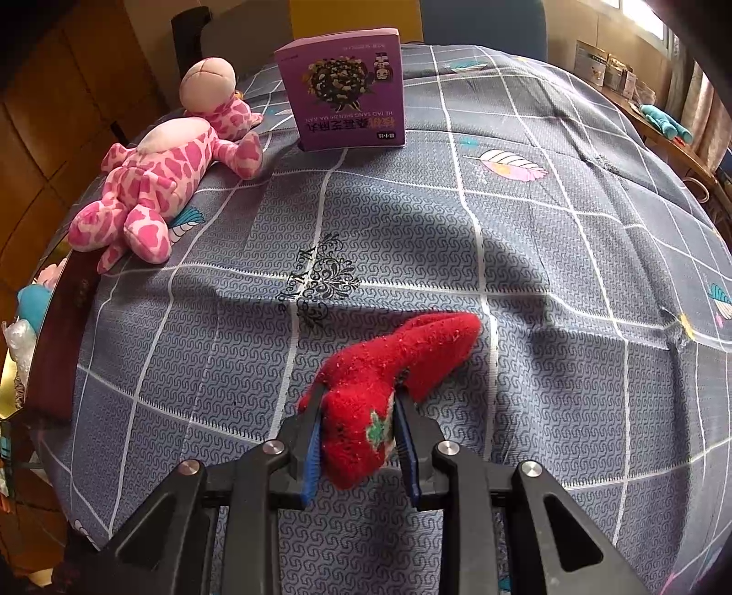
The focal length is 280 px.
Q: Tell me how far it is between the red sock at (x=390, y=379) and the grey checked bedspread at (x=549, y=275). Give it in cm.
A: It's about 12.6 cm.
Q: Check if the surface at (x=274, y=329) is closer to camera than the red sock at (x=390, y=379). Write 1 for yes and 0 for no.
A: 0
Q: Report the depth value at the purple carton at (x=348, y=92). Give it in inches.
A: Depth: 7.2 in.
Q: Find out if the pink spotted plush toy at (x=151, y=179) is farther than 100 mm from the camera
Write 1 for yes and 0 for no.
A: 1
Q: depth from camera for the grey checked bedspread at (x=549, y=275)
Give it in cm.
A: 14.7 cm or so.
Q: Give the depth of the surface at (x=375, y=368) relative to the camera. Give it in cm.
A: I'd say 10.6 cm.
